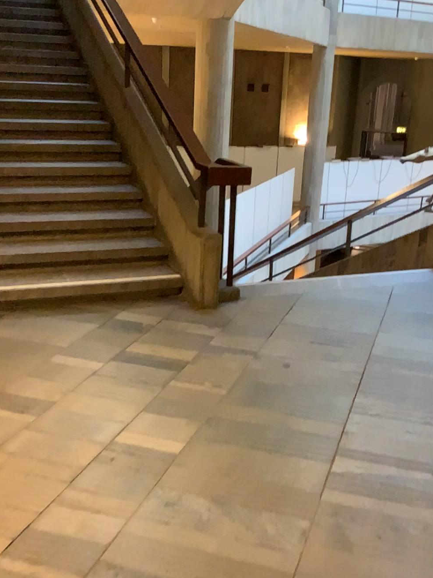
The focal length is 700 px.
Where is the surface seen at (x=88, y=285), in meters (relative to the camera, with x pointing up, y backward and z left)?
(0.02, -4.68, 0.85)

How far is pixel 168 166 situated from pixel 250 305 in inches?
44.6

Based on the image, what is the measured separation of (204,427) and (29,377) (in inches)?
39.2

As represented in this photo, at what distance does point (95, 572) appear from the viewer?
2.15m

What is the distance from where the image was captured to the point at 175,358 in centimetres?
385

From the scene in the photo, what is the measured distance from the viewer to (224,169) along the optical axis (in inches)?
178

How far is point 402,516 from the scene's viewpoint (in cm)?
250

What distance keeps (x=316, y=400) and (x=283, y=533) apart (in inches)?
43.5

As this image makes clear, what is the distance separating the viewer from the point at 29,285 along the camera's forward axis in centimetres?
454

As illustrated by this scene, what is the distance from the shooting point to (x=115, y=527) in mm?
2378

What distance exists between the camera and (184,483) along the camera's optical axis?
2653 millimetres

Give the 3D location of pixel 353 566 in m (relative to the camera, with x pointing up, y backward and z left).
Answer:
(-0.89, -2.22, -0.44)

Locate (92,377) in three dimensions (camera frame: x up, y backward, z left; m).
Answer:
(-0.45, -3.56, 0.63)

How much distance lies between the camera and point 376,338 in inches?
169

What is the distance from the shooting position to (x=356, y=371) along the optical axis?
3.79 metres
